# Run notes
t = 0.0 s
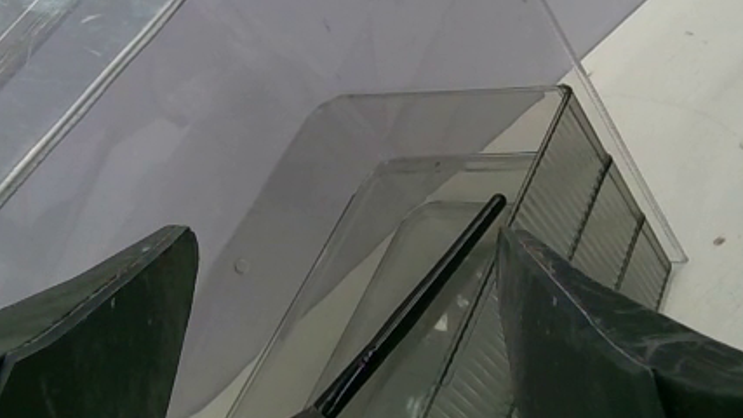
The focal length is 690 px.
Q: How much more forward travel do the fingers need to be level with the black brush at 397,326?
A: 7 centimeters
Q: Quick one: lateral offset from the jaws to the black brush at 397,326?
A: 2 centimeters to the right
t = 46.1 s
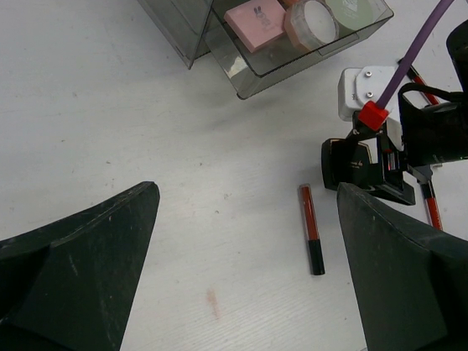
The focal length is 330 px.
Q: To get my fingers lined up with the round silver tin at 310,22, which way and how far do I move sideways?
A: 6 centimeters to the right
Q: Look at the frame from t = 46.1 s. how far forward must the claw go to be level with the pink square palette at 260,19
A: 27 centimeters
